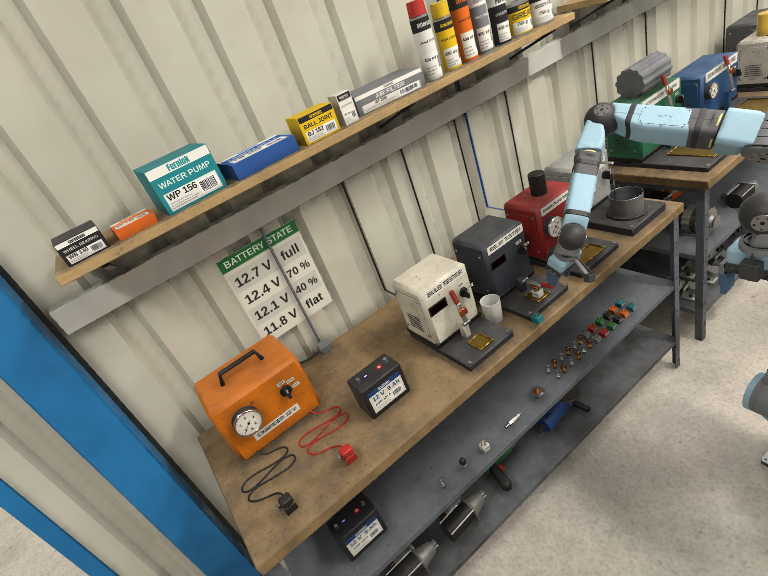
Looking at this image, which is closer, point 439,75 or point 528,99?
point 439,75

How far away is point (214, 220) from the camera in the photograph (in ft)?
4.935

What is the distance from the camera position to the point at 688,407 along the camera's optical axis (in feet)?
6.808

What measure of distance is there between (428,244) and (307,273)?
0.567 m

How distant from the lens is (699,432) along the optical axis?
196.7cm

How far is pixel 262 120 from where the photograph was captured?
148.3cm

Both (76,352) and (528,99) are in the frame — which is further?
(528,99)

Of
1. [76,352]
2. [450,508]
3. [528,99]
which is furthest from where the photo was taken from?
[528,99]

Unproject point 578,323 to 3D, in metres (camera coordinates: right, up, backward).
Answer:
(0.836, -0.153, -2.013)

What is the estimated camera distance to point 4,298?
3.834ft

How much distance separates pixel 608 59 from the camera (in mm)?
2329

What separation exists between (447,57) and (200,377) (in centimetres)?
135.3

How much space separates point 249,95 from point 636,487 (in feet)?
6.668

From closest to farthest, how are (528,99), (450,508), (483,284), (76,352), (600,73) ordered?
(76,352)
(483,284)
(450,508)
(528,99)
(600,73)

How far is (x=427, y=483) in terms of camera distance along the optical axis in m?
1.617

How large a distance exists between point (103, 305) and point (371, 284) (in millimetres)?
951

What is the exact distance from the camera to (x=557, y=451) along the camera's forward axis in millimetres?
1910

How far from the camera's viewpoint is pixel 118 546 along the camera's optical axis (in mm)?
1604

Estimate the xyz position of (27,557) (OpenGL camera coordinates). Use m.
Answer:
(-2.018, -1.526, -2.651)

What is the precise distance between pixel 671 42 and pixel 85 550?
356.6 cm

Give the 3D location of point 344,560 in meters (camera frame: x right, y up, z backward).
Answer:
(-0.126, -0.866, -1.488)

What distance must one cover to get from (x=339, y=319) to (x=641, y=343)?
1.450 meters

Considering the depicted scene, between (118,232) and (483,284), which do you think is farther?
(483,284)
